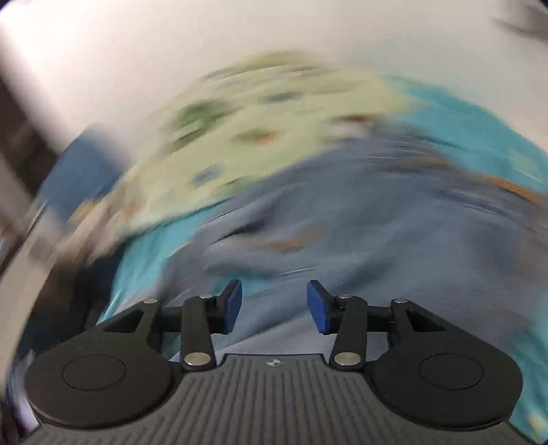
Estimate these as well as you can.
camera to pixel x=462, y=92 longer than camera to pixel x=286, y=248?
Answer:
Yes.
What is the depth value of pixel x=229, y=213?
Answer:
Approx. 42.3 centimeters.
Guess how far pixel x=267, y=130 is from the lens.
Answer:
Approx. 56.3 centimeters.
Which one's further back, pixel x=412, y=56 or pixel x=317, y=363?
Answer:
Pixel x=412, y=56.
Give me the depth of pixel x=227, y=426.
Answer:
Approx. 3.6 centimeters.
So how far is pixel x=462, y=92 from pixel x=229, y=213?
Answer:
Approx. 60.2 centimeters.
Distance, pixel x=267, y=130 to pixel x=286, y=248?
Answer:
Approx. 35.4 centimeters.
